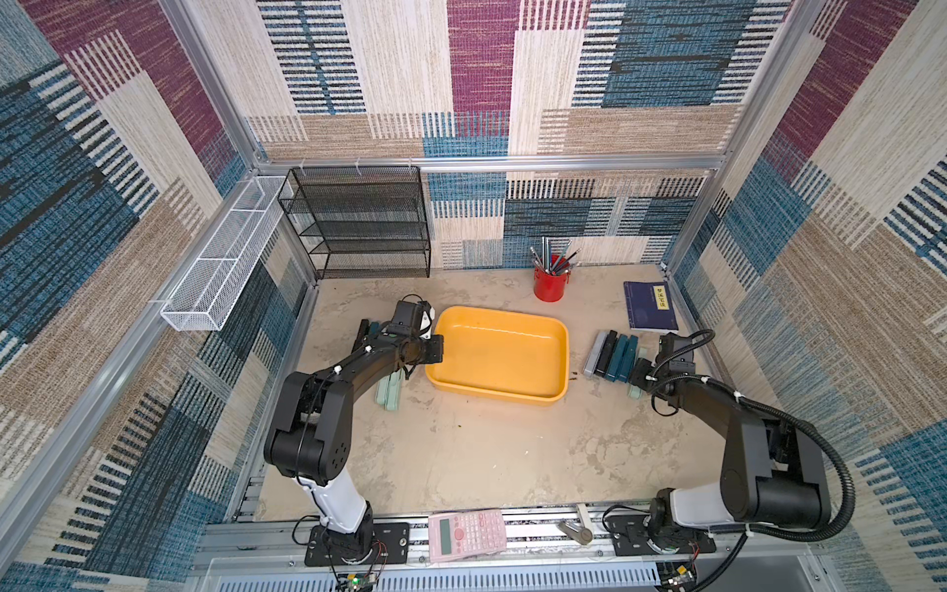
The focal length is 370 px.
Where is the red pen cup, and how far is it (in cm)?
(548, 287), 111.5 cm
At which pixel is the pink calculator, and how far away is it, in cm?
(459, 533), 75.1 cm
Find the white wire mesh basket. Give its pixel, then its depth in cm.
(205, 293), 72.2 cm
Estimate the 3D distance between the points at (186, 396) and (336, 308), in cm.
46.8
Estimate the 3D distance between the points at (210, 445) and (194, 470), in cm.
5.5
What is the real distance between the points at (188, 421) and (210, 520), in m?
0.231
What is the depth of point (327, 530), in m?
0.637
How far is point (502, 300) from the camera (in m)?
1.161
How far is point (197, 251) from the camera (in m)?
0.733
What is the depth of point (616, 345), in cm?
101.5
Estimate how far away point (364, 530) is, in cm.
65.7
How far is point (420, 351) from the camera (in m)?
0.816
